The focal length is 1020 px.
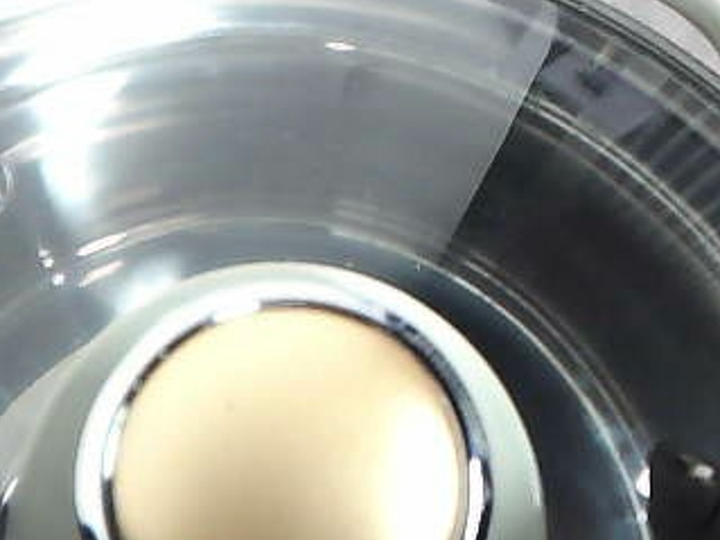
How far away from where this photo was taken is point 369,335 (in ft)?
0.401

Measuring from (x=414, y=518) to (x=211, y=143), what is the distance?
12.2cm

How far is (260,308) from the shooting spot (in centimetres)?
12.3

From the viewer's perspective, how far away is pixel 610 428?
22.5 cm

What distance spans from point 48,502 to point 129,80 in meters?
0.102

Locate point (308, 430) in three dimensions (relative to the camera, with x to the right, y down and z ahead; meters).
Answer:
(-0.006, 0.018, 0.116)

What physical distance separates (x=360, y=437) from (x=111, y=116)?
4.57 inches

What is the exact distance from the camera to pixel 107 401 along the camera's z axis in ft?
0.389

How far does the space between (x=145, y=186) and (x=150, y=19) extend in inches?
1.40

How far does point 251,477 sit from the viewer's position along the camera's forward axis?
0.113 metres

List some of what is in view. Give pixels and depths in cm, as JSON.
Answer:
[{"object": "knob", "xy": [290, 509], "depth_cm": 11.2}]

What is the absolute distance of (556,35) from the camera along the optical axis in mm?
208

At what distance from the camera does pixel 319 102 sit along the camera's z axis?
0.706 ft

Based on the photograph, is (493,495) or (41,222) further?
(41,222)

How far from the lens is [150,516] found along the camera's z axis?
0.112 metres

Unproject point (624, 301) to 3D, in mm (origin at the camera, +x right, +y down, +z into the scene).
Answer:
(55, 7, 218)

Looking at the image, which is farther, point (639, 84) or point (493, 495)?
point (639, 84)

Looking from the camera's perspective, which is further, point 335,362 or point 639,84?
point 639,84
